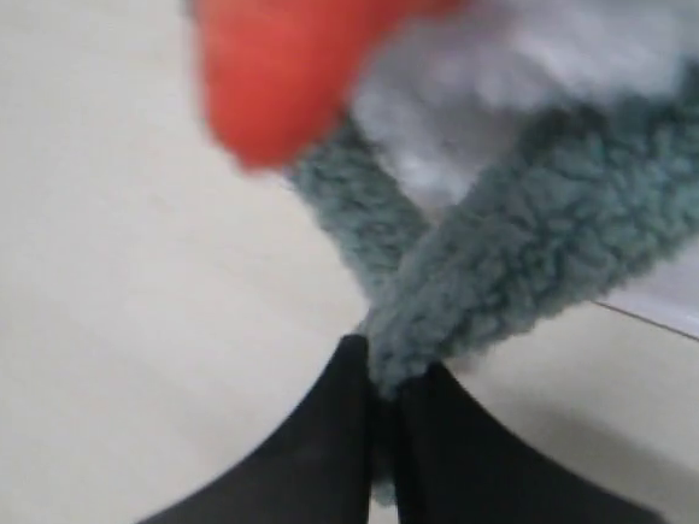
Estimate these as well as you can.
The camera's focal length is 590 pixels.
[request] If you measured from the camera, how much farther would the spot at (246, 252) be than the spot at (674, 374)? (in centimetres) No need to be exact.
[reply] The spot at (246, 252) is farther by 7 cm.
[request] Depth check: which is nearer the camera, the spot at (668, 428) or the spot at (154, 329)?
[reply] Closer: the spot at (668, 428)
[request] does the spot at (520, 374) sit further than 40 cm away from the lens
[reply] no
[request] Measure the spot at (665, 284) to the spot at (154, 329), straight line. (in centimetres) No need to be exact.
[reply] 20 cm or so.
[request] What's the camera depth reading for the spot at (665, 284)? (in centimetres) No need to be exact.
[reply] Estimated at 17 cm.
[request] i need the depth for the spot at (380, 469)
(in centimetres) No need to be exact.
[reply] It's roughly 11 cm from the lens.
